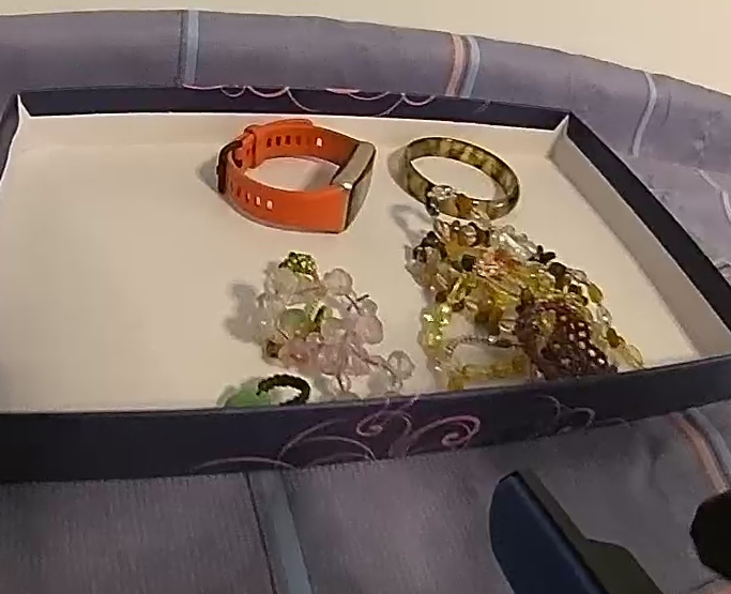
Question: I want to know how far the point at (57, 23) is from the camera.
Answer: 0.307 meters

Question: Need depth of the point at (179, 199) from the camera.
Answer: 0.262 meters

Question: Work out how far the point at (60, 347) is from the camera's viewpoint.
Answer: 0.192 meters

Question: Is the point at (720, 3) in excess of 0.3 meters from the lens? Reply YES or NO.
Answer: YES

Question: Quick sanity check: the point at (541, 125) more than 0.8 meters out from the camera? Reply YES or NO.
Answer: NO

Question: Tell me the distance between the point at (164, 73) and the point at (165, 515).
Answer: 0.256 meters

